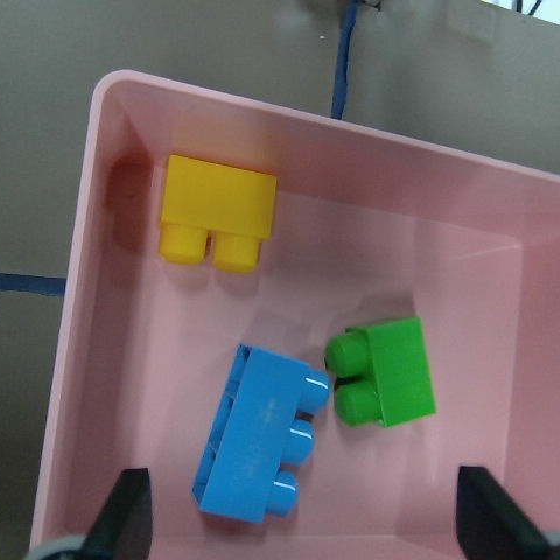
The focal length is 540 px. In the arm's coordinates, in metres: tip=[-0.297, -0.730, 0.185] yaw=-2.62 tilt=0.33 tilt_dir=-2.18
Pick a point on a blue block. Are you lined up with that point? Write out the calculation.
Blue block: pixel (258, 431)
Where the gripper would land: (198, 384)
Error right in the picture ≈ 0.028 m
Error up in the picture ≈ -0.023 m
Picture right, in the arm's axes = (cos(yaw), sin(yaw)) = (cos(-2.62), sin(-2.62)) = (-0.867, -0.498)
Picture up, in the arm's axes = (-sin(yaw), cos(yaw)) = (0.498, -0.867)
Move = error right × picture right + error up × picture up = 0.028 × (-0.867, -0.498) + (-0.023) × (0.498, -0.867) = (-0.036, 0.006) m
Target = tip + move = (-0.297, -0.730) + (-0.036, 0.006) = (-0.333, -0.724) m
Length of the move = √((-0.036)² + 0.006²) = 0.036 m
Lined up (within 0.02 m)? 0.036 ≥ 0.02, so no
